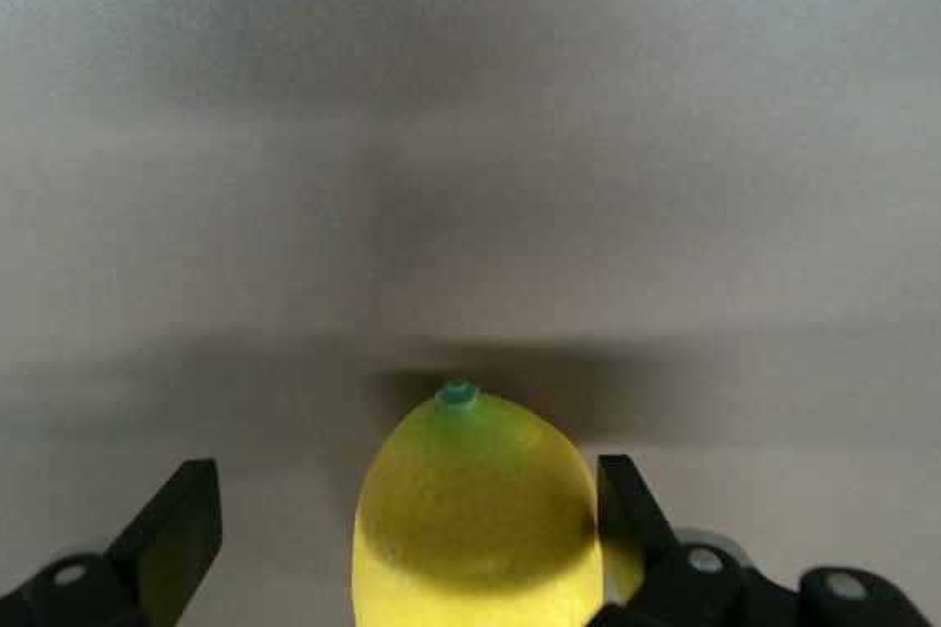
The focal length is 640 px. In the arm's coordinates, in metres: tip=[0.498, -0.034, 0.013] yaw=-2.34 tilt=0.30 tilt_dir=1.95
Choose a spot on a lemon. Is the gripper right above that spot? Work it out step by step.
Lemon: pixel (475, 515)
Going straight down, the gripper lands at: (409, 465)
Error right in the image: about 0.019 m
Error up in the image: about 0.012 m, ignoring height (the point only appears below the landing spot because of the viewpoint)
Image right, in the arm's axes = (cos(yaw), sin(yaw)) = (cos(-2.34), sin(-2.34)) = (-0.696, -0.718)
Image up, in the arm's axes = (-sin(yaw), cos(yaw)) = (0.718, -0.696)
Move = error right * image right + error up * image up = 0.019 * (-0.696, -0.718) + 0.012 * (0.718, -0.696) = (-0.005, -0.022) m
Goal = tip + move = (0.498, -0.034) + (-0.005, -0.022) = (0.493, -0.056) m
Length of the move = sqrt((-0.005)^2 + (-0.022)^2) = 0.023 m
Lined up (within 0.02 m)? 0.023 >= 0.02, so no
